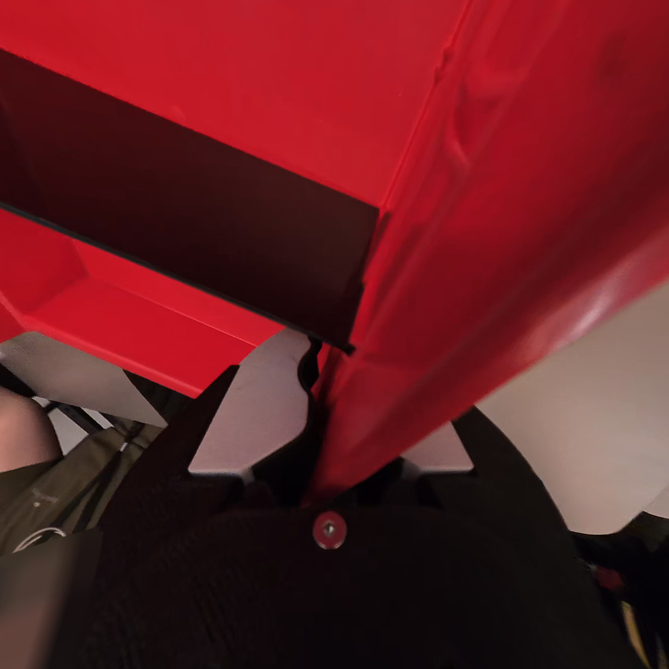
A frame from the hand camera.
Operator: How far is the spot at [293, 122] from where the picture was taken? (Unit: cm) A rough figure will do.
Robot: 11 cm
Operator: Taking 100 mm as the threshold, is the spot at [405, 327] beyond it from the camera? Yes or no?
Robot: No
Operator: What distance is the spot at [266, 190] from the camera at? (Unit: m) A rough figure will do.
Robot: 0.11 m
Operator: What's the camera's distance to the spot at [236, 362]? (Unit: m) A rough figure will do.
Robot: 0.20 m
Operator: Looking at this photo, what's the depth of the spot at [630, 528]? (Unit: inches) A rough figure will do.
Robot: 51 in
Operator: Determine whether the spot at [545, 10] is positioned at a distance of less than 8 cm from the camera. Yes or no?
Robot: Yes
